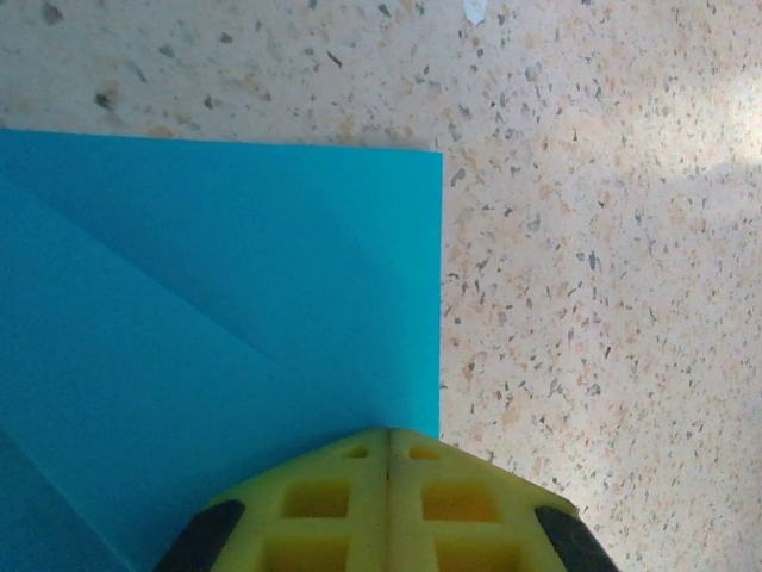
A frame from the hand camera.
Identify whether the blue paper located at (220,306) is left or right of the gripper in the image.
Answer: I'm going with left.
tell me up or down in the wrist image to point at the blue paper located at (220,306)
Answer: Shift up, then it points at the blue paper located at (220,306).
Let me know the depth of the blue paper located at (220,306). Give it in cm. Roughly is fine.
Answer: Around 7 cm.
